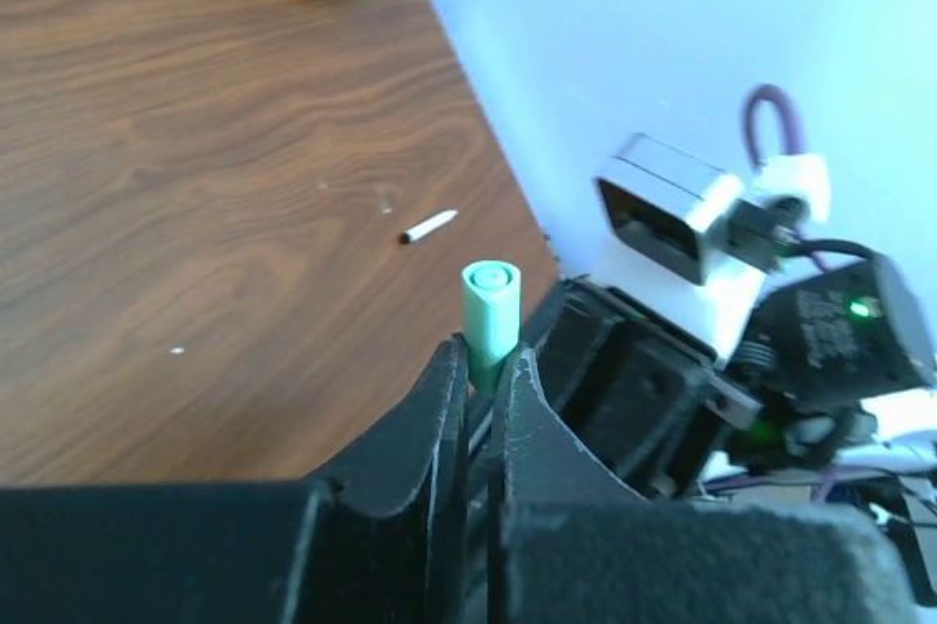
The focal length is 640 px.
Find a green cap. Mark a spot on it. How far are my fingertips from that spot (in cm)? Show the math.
Where the fingertips would meet: at (486, 358), depth ≈ 14.8 cm
Green cap: at (490, 284), depth ≈ 13.0 cm
Forward = object depth - fingertip depth = 13.0 - 14.8 = -1.8 cm
Right of the fingertips ≈ 0.2 cm
Down from the fingertips ≈ -1.8 cm
Straight-line distance = √(forward² + right² + down²) = √((-1.8)² + 0.2² + (-1.8)²) = 2.6 cm
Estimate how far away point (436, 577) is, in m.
0.063
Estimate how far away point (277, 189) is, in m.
0.423
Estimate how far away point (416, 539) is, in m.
0.051
